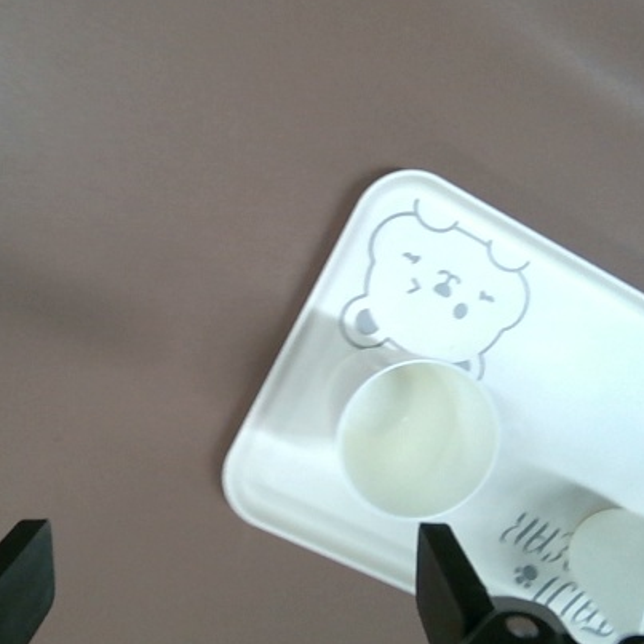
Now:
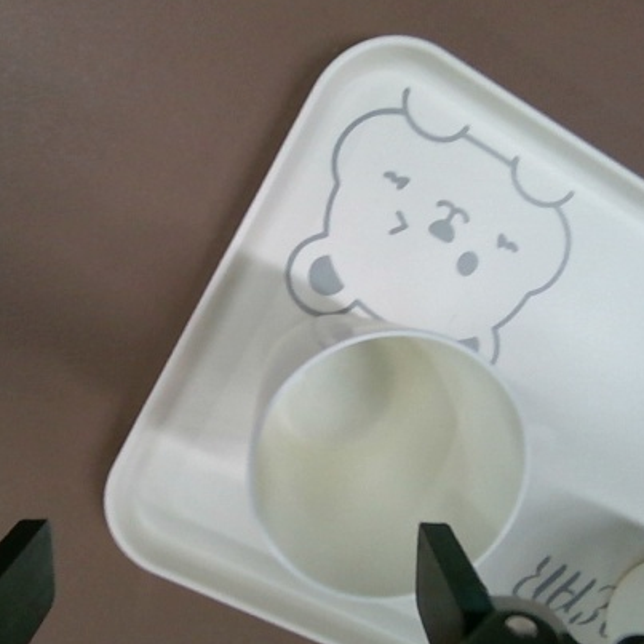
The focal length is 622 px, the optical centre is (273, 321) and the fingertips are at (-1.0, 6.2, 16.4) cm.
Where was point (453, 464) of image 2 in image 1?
[453, 446]
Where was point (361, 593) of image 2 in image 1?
[402, 518]
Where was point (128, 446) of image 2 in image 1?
[238, 440]
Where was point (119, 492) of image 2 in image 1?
[232, 471]
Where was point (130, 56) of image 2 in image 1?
[236, 184]
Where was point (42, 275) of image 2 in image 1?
[178, 327]
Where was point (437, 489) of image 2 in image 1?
[442, 463]
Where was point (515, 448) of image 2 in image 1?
[494, 435]
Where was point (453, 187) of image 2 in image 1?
[449, 261]
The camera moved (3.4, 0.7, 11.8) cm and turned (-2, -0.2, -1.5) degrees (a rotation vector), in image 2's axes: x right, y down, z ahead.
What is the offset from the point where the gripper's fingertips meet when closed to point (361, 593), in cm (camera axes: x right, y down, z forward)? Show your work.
Match in image 1: (402, 518)
Lens distortion: small
Corrected for the turn = (402, 518) rotated by (2, 0.2, 1.5) degrees = (398, 498)
Disparity in y = 498 - 593 = -95 px
Pixels from centre = 498 - 321 = 177 px
Depth = (focal length * move down - pixels from centre * move ahead) / disparity = (622 * 0.7 - 177 * 11.8) / (-95) = (435.4 - 2088.6) / (-95) = -1653.2 / (-95) = 17.4 cm
Right of the camera = (x - centre x) * depth / focal length = (361 - 273) * 17.4 / 622 = 2.5 cm
Down from the camera = (y - centre y) * depth / focal length = (593 - 321) * 17.4 / 622 = 7.6 cm
Offset = (right, down, depth) - fingertips = (2.5, 7.6, 17.4) - (-1.0, 6.2, 16.4) = (3.5, 1.4, 1.0) cm
Would the fingertips close on that exact spot? maybe
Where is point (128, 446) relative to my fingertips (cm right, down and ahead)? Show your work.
Match in image 1: (238, 440)
Lens distortion: small
Corrected for the turn = (238, 440) rotated by (2, 0.2, 1.5) degrees = (238, 417)
Disparity in x = 238 - 128 = 110 px
Pixels from centre = 238 - 273 = -35 px
Depth = (focal length * move right - pixels from centre * move ahead) / disparity = (622 * 3.4 - (-35) * 11.8) / 110 = (2114.8 - (-413)) / 110 = 2527.8 / 110 = 23.0 cm
Right of the camera = (x - centre x) * depth / focal length = (128 - 273) * 23.0 / 622 = -5.4 cm
Down from the camera = (y - centre y) * depth / focal length = (446 - 321) * 23.0 / 622 = 4.6 cm
Offset = (right, down, depth) - fingertips = (-5.4, 4.6, 23.0) - (-1.0, 6.2, 16.4) = (-4.4, -1.6, 6.6) cm
Would the fingertips close on that exact spot? no
